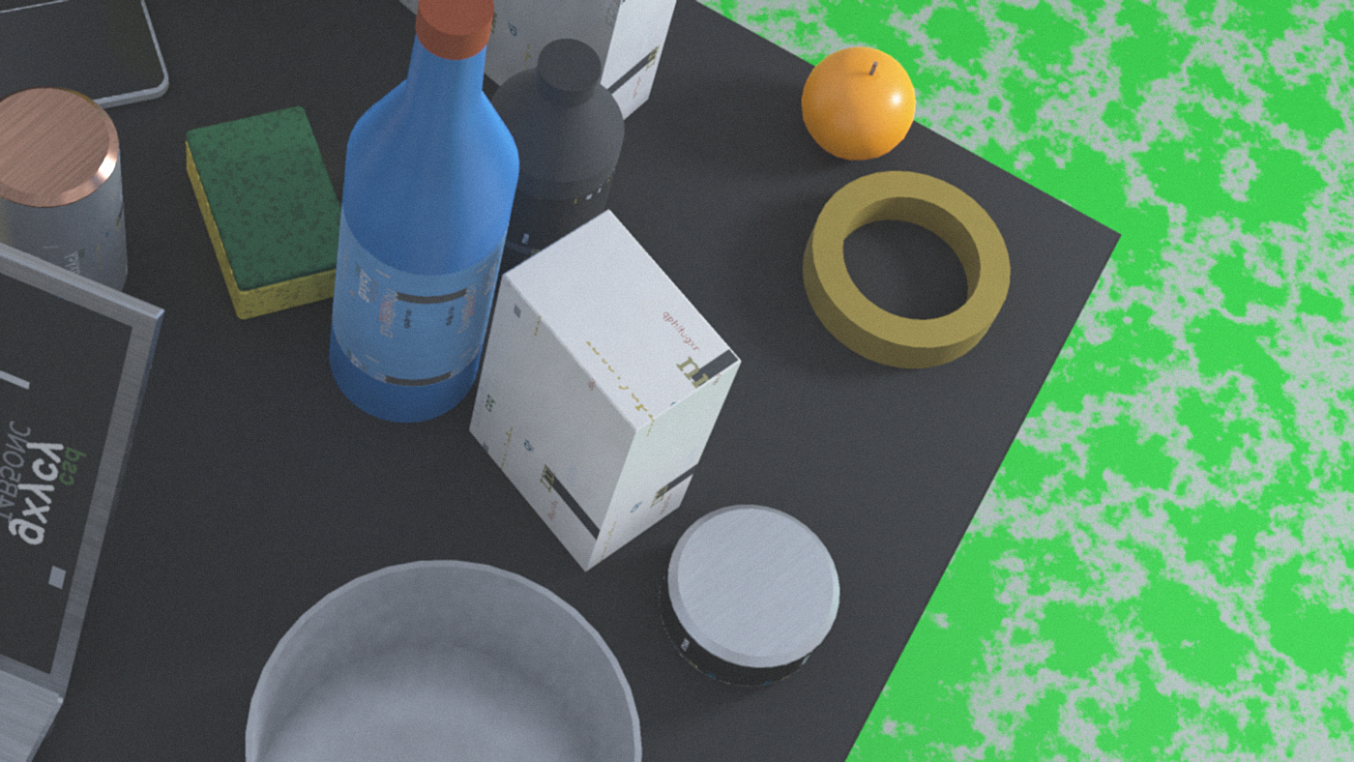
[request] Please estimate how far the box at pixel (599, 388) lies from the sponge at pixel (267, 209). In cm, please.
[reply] 24.8 cm.
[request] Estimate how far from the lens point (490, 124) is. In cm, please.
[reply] 98.3 cm.
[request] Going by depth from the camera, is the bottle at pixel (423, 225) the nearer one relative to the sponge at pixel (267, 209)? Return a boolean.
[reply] True
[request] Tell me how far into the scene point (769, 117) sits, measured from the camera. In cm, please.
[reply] 128.3 cm.
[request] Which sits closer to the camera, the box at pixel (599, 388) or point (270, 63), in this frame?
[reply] The box at pixel (599, 388).
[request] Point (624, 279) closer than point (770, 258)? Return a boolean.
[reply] True
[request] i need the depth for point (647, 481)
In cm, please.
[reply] 107.9 cm.
